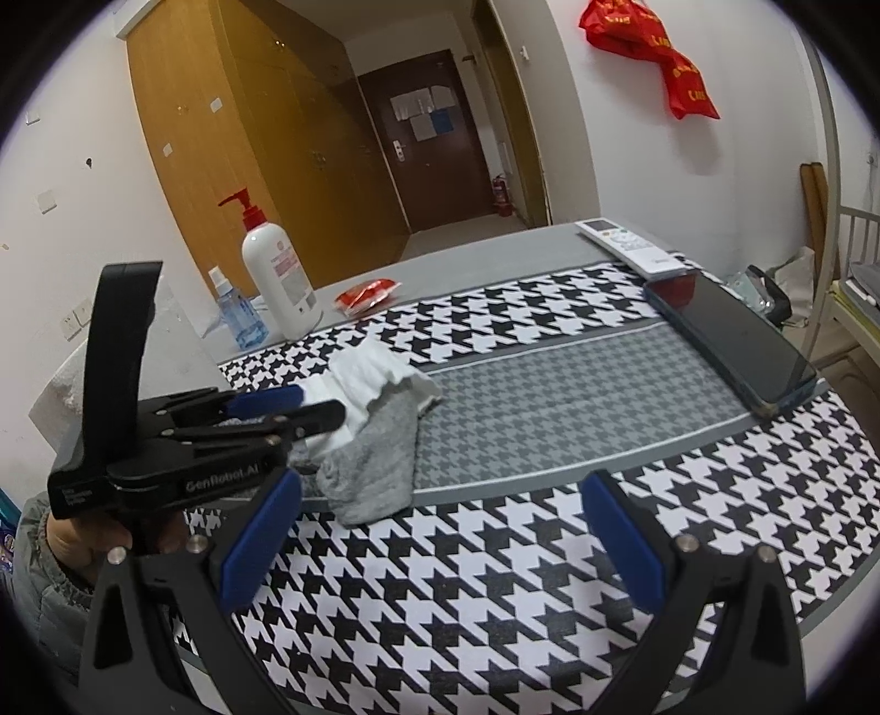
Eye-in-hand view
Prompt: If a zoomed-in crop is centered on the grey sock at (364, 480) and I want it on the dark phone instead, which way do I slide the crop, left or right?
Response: Right.

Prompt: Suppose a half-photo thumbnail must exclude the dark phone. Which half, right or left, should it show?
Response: Left.

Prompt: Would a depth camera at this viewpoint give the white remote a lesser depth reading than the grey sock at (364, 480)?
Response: No.

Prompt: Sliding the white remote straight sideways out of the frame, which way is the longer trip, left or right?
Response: Left.

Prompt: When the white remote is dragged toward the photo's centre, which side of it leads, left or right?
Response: Left.

